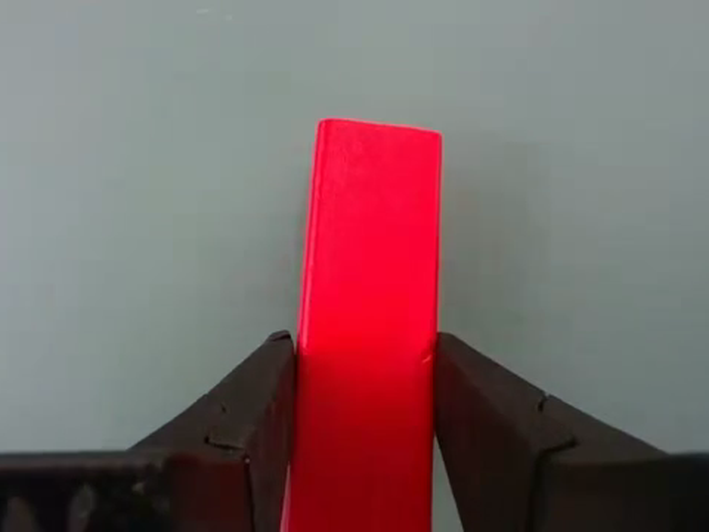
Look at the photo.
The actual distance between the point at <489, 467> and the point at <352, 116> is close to 10 cm.
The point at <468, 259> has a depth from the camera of 14 cm.
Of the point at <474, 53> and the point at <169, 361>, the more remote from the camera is the point at <474, 53>.
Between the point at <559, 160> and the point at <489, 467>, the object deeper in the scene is the point at <559, 160>.
